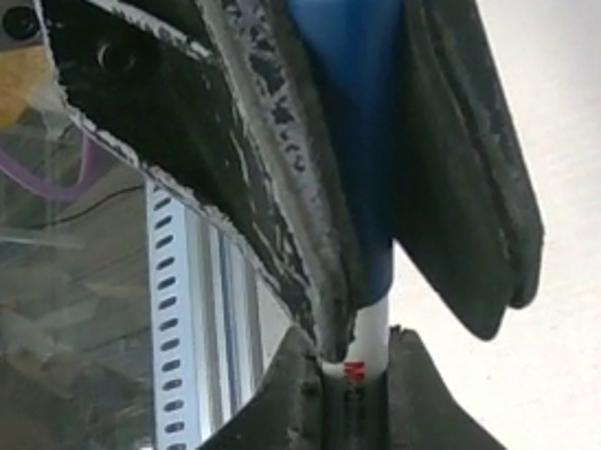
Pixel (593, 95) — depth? That's 28.6 centimetres.
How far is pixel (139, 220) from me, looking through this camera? That's 49.5 centimetres.
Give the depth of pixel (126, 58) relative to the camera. About 13.9 centimetres.
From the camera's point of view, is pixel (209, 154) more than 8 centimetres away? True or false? true
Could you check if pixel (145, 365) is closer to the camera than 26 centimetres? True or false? false
